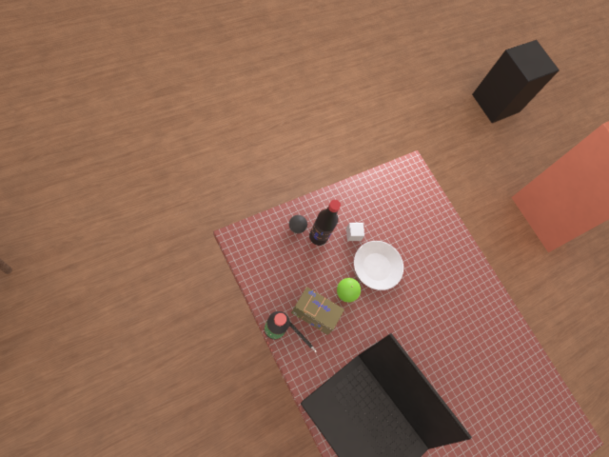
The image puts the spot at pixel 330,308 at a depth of 135cm.
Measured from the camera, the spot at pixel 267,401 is 191cm away.
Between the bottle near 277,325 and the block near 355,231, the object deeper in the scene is the block.
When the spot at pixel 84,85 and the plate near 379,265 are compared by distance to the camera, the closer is the plate near 379,265.
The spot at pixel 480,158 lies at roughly 253cm from the camera.
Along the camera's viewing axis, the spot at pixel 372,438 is 130cm out.
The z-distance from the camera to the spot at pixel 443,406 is 118cm.
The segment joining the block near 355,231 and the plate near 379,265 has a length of 13cm.
